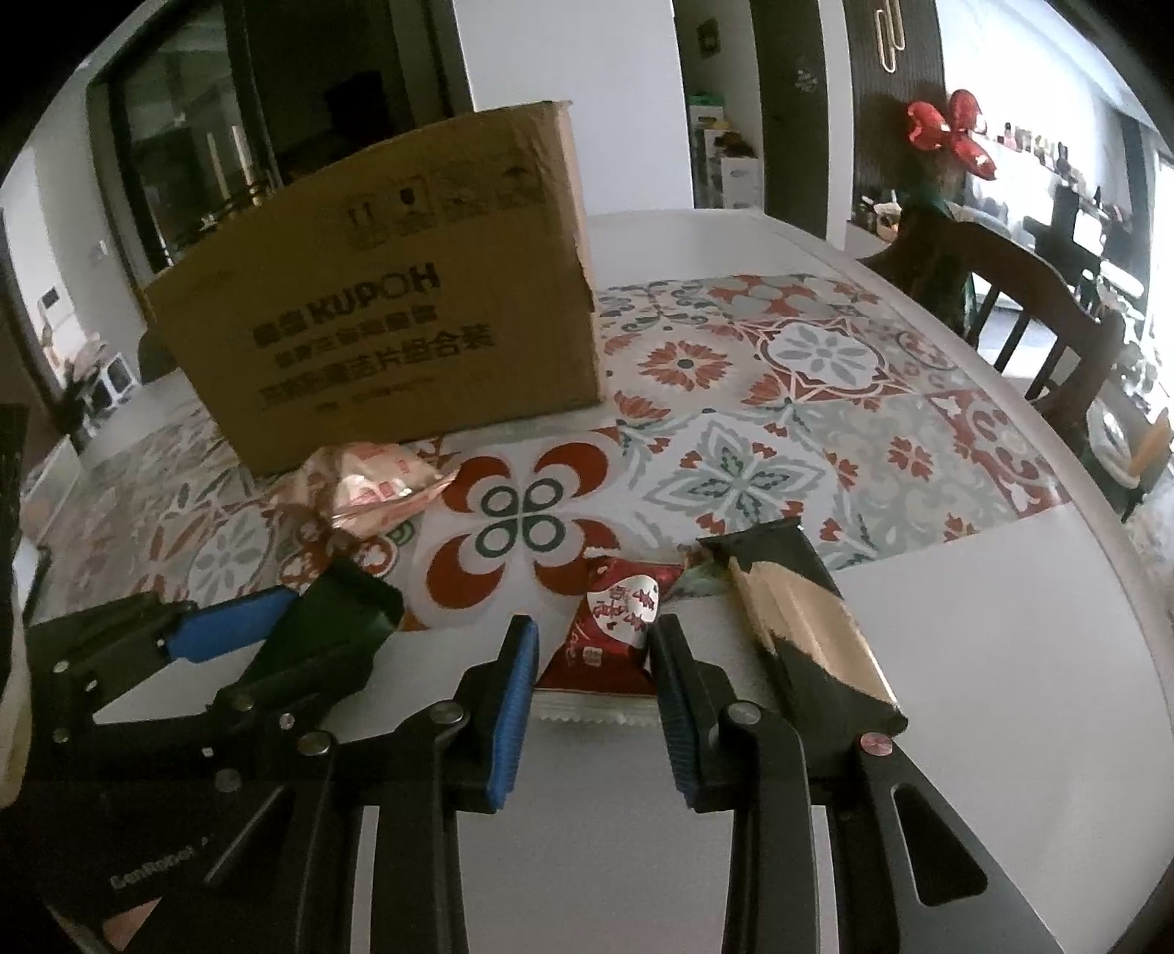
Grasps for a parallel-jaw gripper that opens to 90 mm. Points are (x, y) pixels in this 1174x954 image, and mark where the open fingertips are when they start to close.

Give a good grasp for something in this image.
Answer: [[720, 661], [867, 603]]

